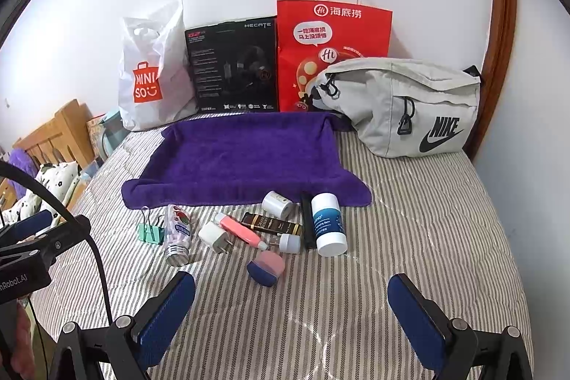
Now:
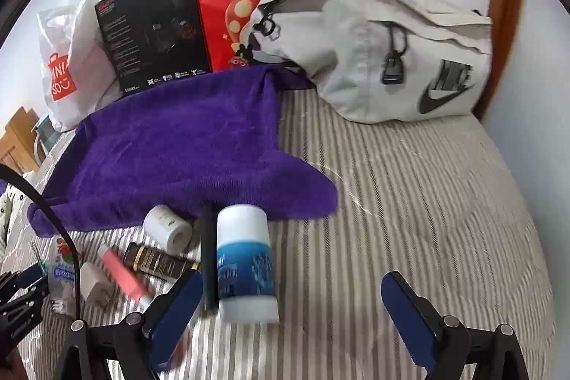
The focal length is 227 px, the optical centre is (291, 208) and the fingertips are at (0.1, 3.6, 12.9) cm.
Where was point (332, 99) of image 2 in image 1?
[366, 141]
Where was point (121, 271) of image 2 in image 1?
[240, 228]
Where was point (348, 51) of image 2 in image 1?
[380, 114]
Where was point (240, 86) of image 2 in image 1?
[306, 125]
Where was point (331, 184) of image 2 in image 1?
[368, 190]
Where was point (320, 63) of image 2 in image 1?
[362, 117]
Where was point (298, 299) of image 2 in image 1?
[353, 241]
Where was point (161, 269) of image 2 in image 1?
[273, 227]
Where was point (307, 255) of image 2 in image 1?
[356, 222]
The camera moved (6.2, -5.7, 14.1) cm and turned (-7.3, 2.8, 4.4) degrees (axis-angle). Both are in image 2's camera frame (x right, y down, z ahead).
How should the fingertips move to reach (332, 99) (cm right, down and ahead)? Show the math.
Same point in image 1: (366, 141)
Lens distortion: too large to triangulate
Depth: about 23.8 cm
Right of the camera: about 4.7 cm
Down from the camera: about -12.7 cm
Offset = (right, down, depth) - fingertips = (4.7, -12.7, 23.8) - (0.1, 3.6, 12.9) = (4.6, -16.3, 10.9) cm
Would the fingertips close on that exact spot? no
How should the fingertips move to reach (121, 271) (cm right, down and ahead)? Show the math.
Same point in image 1: (240, 228)
Lens distortion: too large to triangulate
Depth: about 14.2 cm
Right of the camera: about -14.0 cm
Down from the camera: about 5.2 cm
Offset = (right, down, depth) - fingertips = (-14.0, 5.2, 14.2) - (0.1, 3.6, 12.9) = (-14.1, 1.6, 1.3) cm
Would the fingertips close on that exact spot? no
